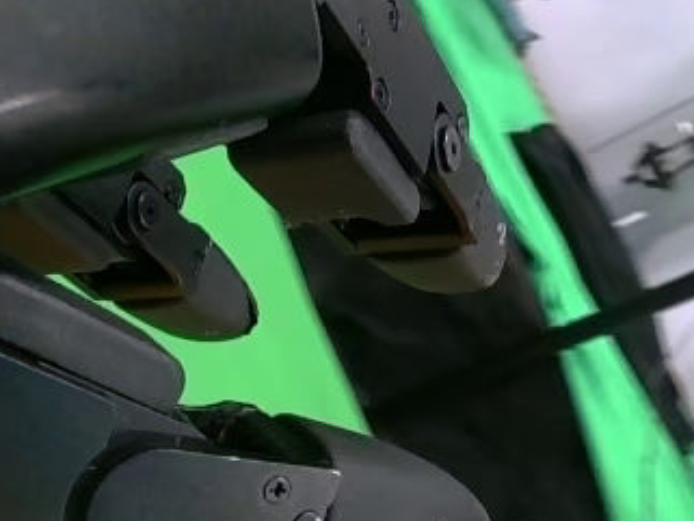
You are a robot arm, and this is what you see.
What is the distance between the camera and the surface at x=61, y=455? 8.8 cm.
If you stretched a string from the surface at x=552, y=182 straight to the surface at x=439, y=150, how long would it be? 97.9 cm.
What's the camera depth reading for the surface at x=552, y=182? 107.5 cm.
Give the depth of the surface at x=98, y=24 relative to the camera. 7.1 cm.
